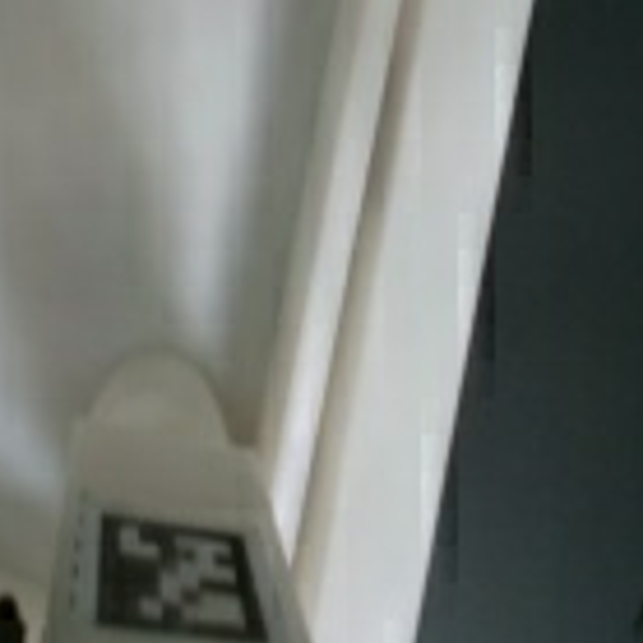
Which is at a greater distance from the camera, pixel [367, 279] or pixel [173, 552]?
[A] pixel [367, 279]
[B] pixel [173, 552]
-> A
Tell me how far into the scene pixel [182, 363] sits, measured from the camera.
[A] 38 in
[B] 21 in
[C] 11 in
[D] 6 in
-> D
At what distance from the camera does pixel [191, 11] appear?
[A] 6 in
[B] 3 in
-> A
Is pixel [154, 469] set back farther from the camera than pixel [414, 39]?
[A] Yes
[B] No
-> B
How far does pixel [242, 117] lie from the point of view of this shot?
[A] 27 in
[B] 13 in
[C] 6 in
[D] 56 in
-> C
